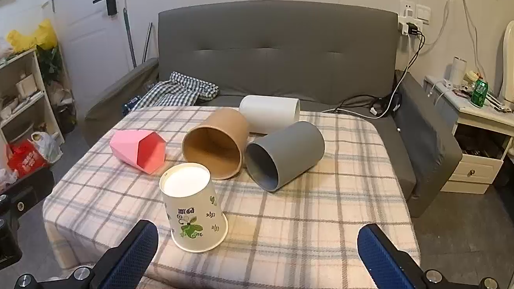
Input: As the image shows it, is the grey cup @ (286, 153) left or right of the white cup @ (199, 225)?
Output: right
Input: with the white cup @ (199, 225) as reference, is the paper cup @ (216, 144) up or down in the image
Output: up
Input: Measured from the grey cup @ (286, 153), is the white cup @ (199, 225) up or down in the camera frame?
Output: down
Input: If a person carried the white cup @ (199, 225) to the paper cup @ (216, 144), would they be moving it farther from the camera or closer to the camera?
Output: farther
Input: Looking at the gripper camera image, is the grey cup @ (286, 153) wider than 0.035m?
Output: yes
